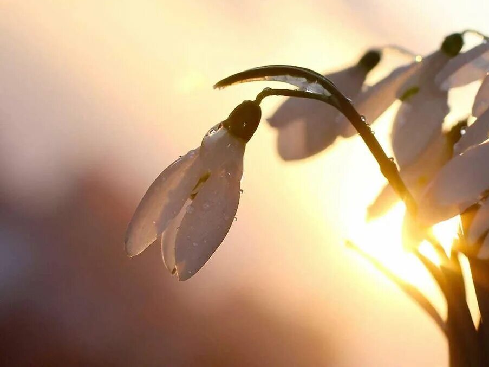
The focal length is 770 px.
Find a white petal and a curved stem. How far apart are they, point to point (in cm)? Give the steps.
White petal: at (210, 212), depth ≈ 11.5 cm
Curved stem: at (341, 106), depth ≈ 11.7 cm
Difference in the image plane ≈ 2.5 cm
Depth difference = 11.7 − 11.5 = 0.2 cm
Distance = √(difference in the image plane² + depth difference²) = √(2.5² + 0.2²) = 2.5 cm
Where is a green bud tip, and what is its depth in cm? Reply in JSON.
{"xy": [243, 120], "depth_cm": 11.8}
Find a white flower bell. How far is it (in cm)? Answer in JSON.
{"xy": [195, 197], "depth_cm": 11.7}
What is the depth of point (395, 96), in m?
0.14
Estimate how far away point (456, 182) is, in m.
0.11
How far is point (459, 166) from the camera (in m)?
0.11
